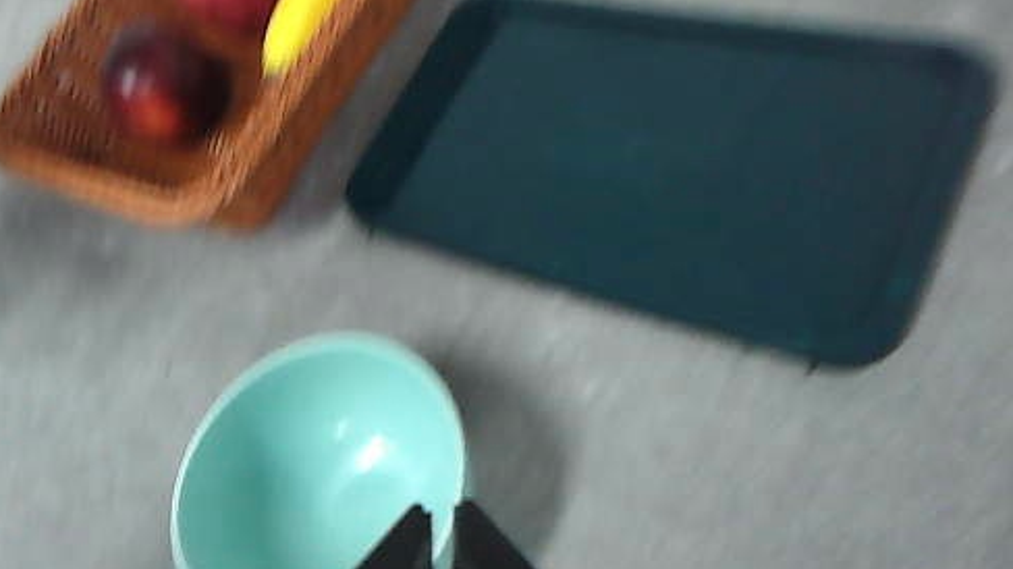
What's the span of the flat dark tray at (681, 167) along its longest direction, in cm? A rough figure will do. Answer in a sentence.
Lengthwise, the flat dark tray at (681, 167) comes in at around 27 cm.
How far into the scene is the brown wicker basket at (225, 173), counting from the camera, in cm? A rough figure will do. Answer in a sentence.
In camera coordinates, the brown wicker basket at (225, 173) has a depth of 44 cm.
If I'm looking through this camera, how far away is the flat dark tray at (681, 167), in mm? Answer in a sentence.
In camera coordinates, the flat dark tray at (681, 167) has a depth of 420 mm.
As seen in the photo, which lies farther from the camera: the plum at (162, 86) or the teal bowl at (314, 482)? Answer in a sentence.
Of the plum at (162, 86) and the teal bowl at (314, 482), the camera is farther from the plum.
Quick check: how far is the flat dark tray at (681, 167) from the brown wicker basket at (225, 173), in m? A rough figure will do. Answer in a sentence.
A string stretched from the flat dark tray at (681, 167) to the brown wicker basket at (225, 173) would measure 0.21 m.
